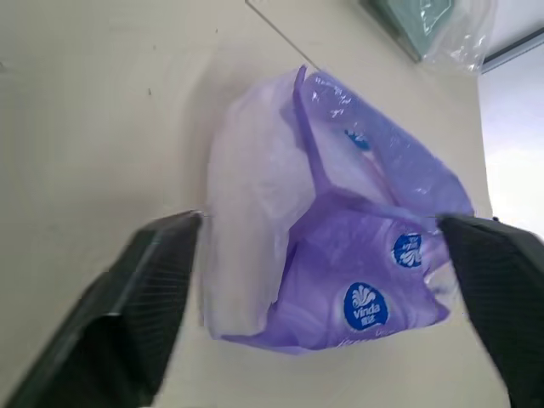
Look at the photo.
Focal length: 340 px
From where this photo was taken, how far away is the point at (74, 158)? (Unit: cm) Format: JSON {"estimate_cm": 10.8}
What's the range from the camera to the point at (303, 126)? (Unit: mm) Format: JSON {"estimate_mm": 109}
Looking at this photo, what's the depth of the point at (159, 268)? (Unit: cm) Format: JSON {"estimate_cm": 6.9}
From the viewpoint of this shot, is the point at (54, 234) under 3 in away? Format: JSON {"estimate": false}
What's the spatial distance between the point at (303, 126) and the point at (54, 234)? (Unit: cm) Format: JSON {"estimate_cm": 8.3}
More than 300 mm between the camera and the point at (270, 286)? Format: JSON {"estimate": false}
